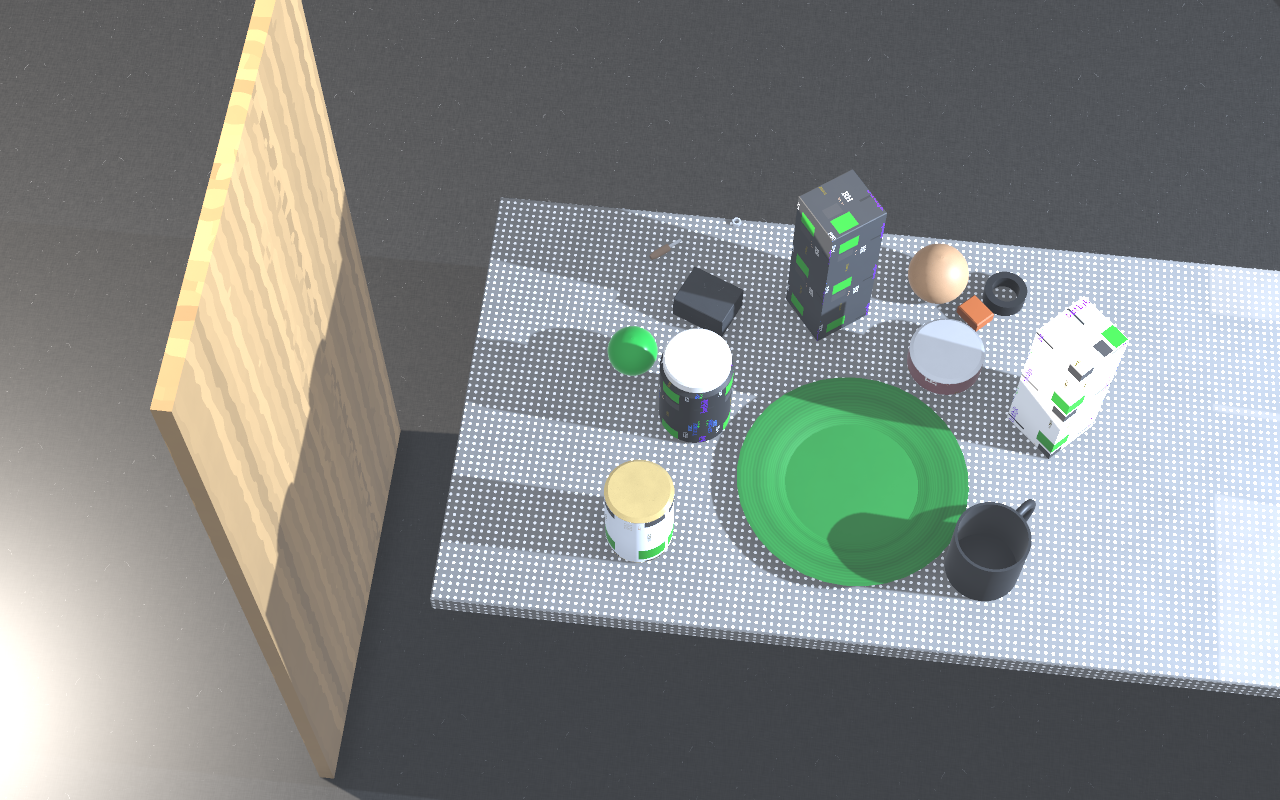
At what distance from the camera does the ball located at (938,273) appear?
A: 1.4 m
B: 2.3 m
C: 0.8 m
D: 3.8 m
B
camera to pixel (851,536) distance pls
A: 1.0 m
B: 2.2 m
C: 1.5 m
D: 3.3 m
B
From the camera, how far is the plate located at (852,481)?
A: 2.2 m
B: 21.2 m
C: 10.0 m
D: 4.7 m
A
Estimate how far the can located at (945,356) lies from the plate located at (852,481) in the physical scene.
A: 0.1 m
B: 0.3 m
C: 0.2 m
C
Is the separation between the can located at (945,356) and the camera under 5 m?
A: No
B: Yes
B
Depth reading at pixel (1057,232)?
A: 6.7 m
B: 3.2 m
C: 2.2 m
D: 4.6 m
B
Please tell me the depth of pixel (75,781) as seen from the camera.
A: 1.6 m
B: 8.0 m
C: 4.7 m
D: 2.8 m
D
